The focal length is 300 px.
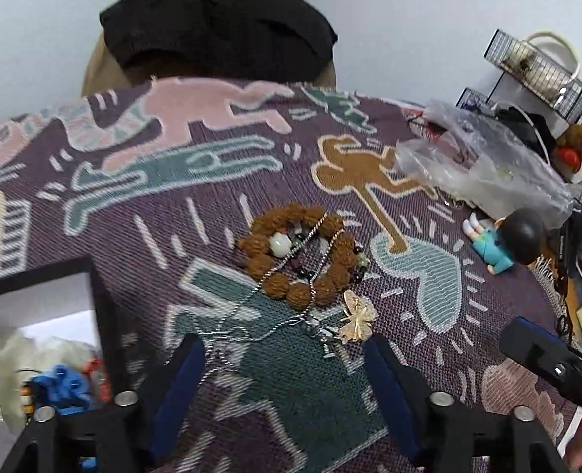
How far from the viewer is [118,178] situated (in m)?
0.251

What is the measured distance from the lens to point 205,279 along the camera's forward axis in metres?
0.210

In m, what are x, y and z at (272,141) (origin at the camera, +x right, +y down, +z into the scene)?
(-0.021, -0.111, 0.343)

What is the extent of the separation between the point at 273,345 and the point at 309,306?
37 mm

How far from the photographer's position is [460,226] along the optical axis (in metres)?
0.340

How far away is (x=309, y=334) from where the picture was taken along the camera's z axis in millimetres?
204

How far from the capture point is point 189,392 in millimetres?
87

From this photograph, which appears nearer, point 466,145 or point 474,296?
point 474,296

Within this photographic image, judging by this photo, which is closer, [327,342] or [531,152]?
[327,342]

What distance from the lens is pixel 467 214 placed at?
36.1 centimetres

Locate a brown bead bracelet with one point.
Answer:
(297, 256)

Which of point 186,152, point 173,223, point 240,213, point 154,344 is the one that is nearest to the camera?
point 154,344

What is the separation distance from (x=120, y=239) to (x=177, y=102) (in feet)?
0.694

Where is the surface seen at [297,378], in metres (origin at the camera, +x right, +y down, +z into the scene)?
(0.005, 0.091, 0.181)

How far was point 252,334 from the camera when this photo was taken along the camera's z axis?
0.194m

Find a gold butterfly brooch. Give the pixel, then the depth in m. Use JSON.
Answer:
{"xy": [358, 315], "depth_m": 0.217}

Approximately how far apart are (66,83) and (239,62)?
1236mm

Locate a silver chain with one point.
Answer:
(265, 337)

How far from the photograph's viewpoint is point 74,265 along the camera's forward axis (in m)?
0.135

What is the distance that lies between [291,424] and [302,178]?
0.230 meters

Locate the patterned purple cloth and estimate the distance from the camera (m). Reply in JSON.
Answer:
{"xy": [182, 222], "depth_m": 0.238}
